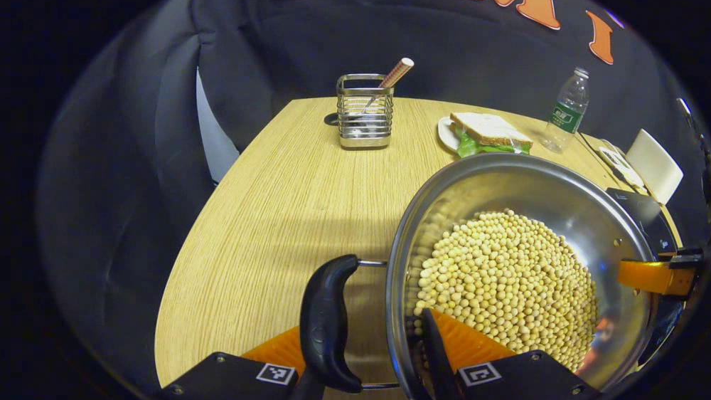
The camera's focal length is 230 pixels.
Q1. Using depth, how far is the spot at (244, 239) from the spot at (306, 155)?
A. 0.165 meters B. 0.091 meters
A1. A

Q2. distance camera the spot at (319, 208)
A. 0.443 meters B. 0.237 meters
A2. B

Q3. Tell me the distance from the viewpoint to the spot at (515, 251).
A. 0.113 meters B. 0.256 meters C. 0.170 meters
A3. C

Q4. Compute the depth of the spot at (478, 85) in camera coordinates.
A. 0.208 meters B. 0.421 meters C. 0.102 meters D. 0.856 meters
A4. B

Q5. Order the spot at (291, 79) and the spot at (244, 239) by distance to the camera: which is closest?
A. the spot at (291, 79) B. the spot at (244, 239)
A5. B

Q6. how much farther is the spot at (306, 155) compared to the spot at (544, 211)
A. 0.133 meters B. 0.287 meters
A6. A

